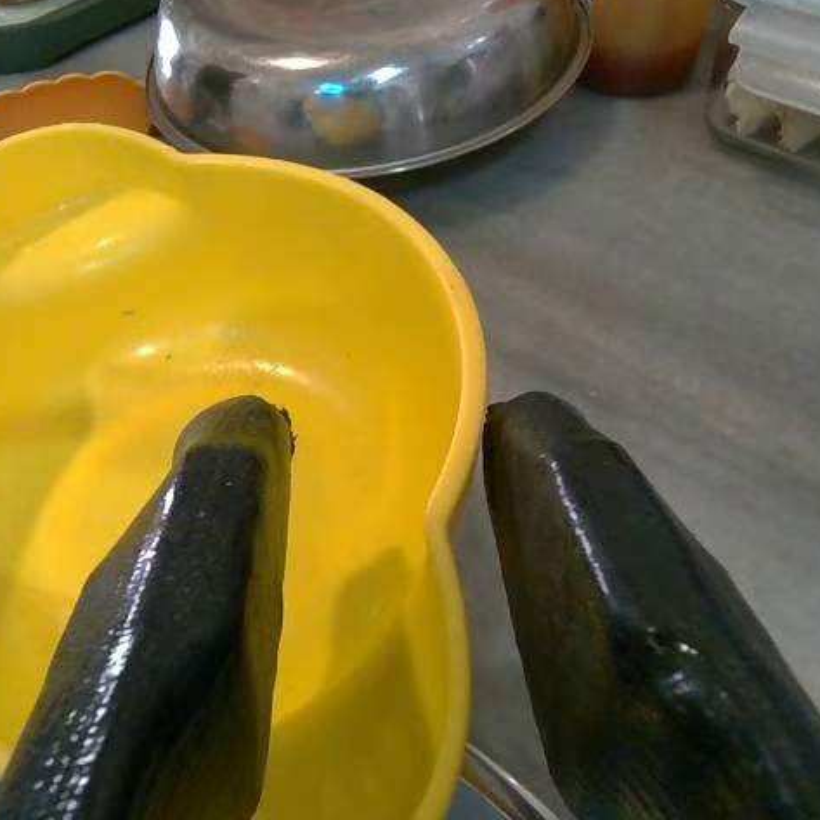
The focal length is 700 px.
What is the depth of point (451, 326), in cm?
12.2
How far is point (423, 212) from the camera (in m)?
0.250
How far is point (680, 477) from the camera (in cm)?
16.9
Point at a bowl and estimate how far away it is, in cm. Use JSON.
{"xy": [351, 82], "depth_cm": 22.8}
